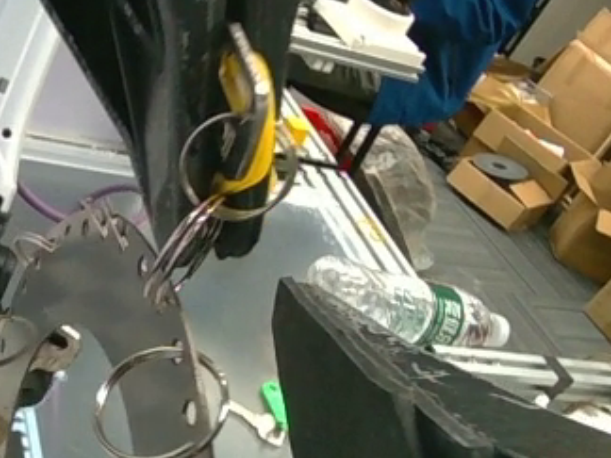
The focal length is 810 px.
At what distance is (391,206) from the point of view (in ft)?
8.12

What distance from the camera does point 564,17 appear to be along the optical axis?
15.866 ft

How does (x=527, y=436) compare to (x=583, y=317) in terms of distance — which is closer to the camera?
(x=527, y=436)

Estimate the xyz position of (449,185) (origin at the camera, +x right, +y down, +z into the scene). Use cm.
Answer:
(54.2, -17.6, 342.0)

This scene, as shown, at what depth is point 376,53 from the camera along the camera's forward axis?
4.573 feet

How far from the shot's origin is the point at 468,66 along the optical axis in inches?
61.19

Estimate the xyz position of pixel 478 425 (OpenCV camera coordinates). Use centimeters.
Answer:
(1.6, 2.0, 8.8)

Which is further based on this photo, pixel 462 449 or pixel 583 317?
pixel 583 317

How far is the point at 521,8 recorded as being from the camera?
57.75 inches

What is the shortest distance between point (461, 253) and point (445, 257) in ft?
0.36

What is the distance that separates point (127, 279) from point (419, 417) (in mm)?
74

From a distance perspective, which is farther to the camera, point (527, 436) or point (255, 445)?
point (255, 445)

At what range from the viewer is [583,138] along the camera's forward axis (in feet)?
12.12

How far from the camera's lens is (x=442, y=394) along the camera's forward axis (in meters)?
0.10

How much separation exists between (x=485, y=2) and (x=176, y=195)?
4.636ft

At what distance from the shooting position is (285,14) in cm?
13.9

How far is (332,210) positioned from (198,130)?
0.83m

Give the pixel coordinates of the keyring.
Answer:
(161, 411)
